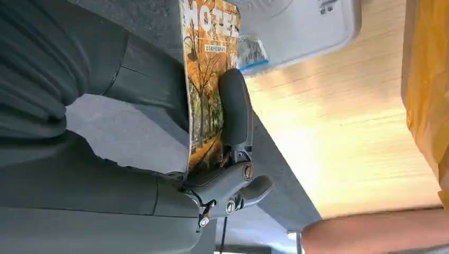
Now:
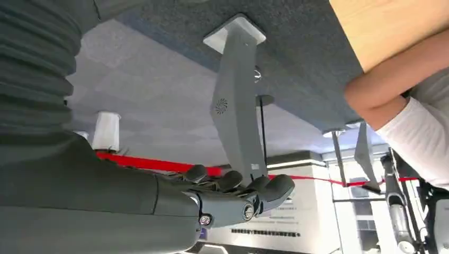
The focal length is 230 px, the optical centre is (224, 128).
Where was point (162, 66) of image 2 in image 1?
[138, 133]
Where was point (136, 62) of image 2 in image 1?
[114, 123]
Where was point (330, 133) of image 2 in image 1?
[294, 234]
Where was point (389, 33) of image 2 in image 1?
[348, 200]
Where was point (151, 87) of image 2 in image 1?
[121, 148]
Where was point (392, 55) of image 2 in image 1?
[351, 215]
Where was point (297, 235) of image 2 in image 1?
out of view
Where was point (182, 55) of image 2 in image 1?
[161, 129]
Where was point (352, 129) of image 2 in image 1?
hidden
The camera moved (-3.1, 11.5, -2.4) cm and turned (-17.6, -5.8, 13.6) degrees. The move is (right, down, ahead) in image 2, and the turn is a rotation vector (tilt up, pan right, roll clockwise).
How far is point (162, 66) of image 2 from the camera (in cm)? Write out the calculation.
In image 1: (138, 133)
Lens distortion: small
With the camera's turn undone = (138, 133) rotated by (17.6, 5.8, -13.6) degrees = (157, 80)
Parallax in y = 80 − 66 = 14 px
Pixels from centre = 80 − 128 = -48 px
Depth = (focal length × move down − pixels from centre × move ahead) / parallax = (230 × 11.5 − (-48) × (-2.4)) / 14 = (2645 − 115.2) / 14 = 2529.8 / 14 = 180.7 cm
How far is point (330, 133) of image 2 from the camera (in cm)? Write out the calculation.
In image 1: (294, 234)
Lens distortion: small
With the camera's turn undone = (294, 234) rotated by (17.6, 5.8, -13.6) degrees = (328, 139)
Parallax in y = 139 − 133 = 6 px, too small to triangulate
Depth ≈ 379.2 cm
